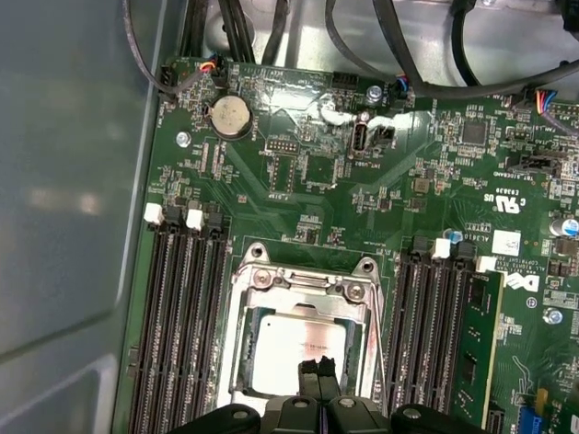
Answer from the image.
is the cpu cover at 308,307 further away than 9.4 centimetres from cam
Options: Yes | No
Yes
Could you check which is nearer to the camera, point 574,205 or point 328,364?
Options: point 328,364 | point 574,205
point 328,364
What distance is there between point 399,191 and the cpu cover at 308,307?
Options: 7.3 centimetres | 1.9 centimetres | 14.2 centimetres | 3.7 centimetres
7.3 centimetres
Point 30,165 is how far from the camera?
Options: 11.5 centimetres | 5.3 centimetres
11.5 centimetres
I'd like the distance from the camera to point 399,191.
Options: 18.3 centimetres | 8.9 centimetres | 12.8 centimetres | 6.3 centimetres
18.3 centimetres
